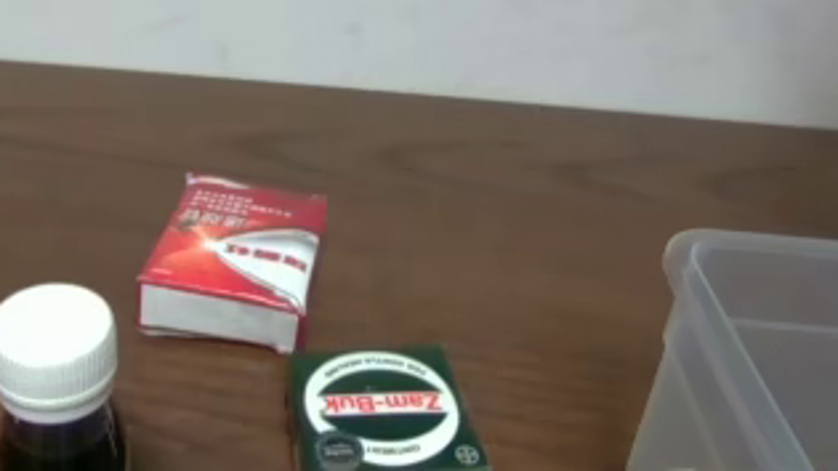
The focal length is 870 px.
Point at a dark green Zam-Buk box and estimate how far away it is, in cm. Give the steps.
Pixel: (395, 461)
Endpoints: (295, 439), (473, 426)
Size in the image = √((473 − 295)² + (439 − 426)²) = 178 px
True size ≈ 6.3 cm
Depth = focal length × true size / size in the image = 870 × 6.3 / 178 = 30.8 cm
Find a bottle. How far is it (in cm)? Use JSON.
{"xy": [62, 469], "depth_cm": 20.7}
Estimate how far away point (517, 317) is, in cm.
40.4
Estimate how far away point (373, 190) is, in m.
0.496
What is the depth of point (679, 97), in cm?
60.7
